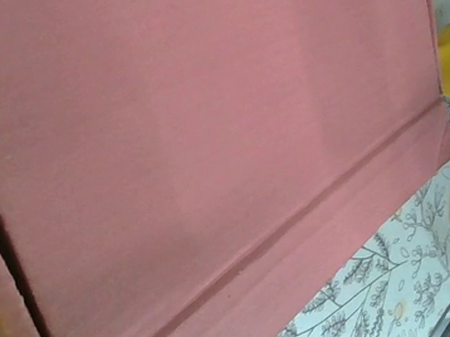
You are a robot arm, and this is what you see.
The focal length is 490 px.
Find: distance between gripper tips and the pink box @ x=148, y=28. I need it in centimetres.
~6.3cm.
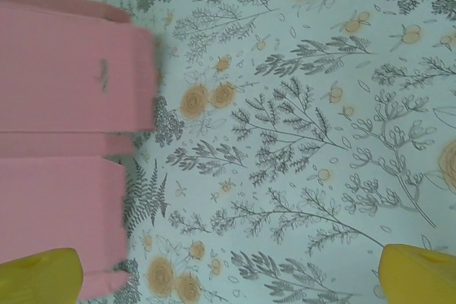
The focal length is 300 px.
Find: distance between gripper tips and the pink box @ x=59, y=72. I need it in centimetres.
~31.1cm.
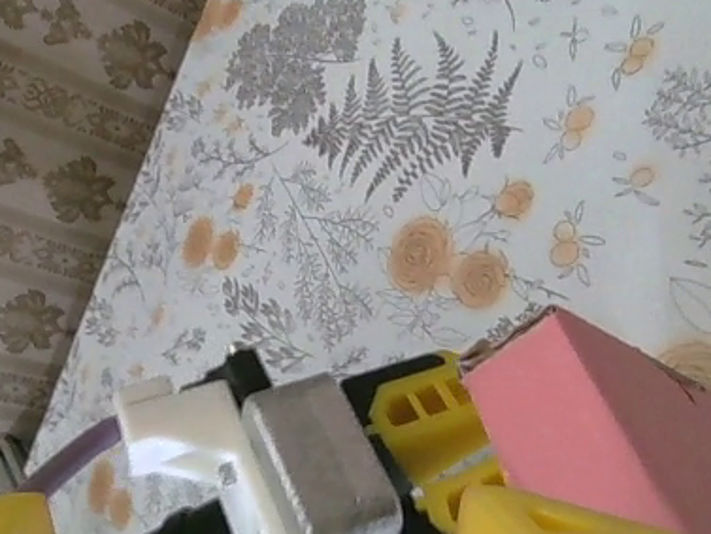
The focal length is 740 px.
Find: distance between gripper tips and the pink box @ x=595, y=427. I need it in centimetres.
~8.7cm.
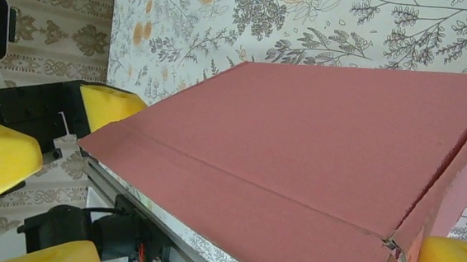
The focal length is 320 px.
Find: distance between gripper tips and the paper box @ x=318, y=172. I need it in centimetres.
~3.6cm.
